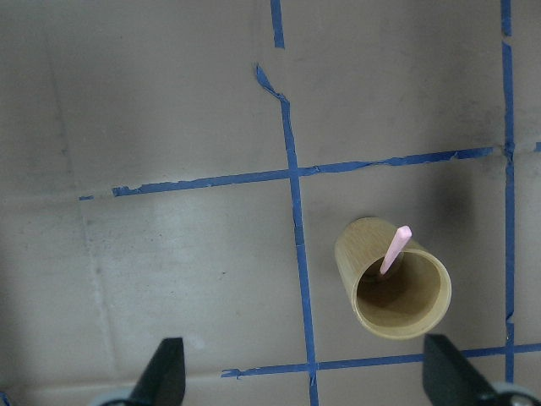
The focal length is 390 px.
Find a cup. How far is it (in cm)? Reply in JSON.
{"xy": [399, 304], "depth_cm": 38.3}
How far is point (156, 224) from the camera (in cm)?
45.4
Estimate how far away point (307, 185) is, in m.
0.441
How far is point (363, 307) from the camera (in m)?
0.360
